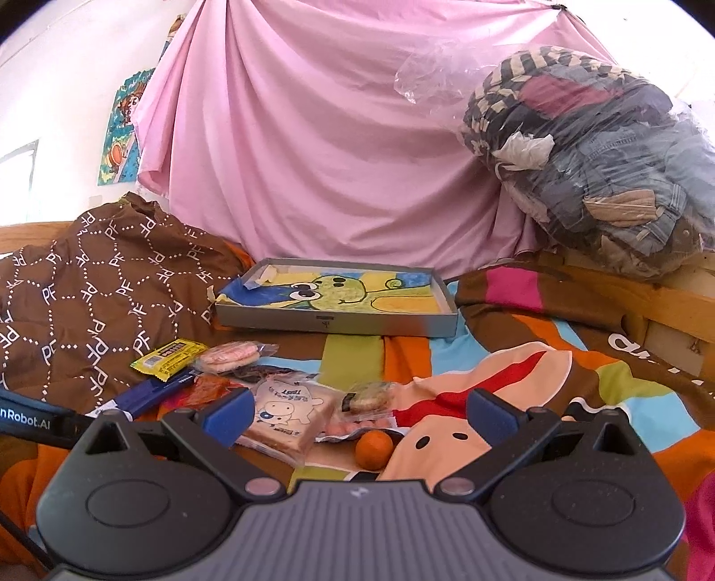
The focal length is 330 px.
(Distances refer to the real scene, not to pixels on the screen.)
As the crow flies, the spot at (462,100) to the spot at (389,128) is 18 centimetres.
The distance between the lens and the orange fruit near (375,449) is 26 centimetres.
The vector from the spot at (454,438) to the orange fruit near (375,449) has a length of 7 centimetres.
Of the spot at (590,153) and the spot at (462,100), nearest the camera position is the spot at (590,153).
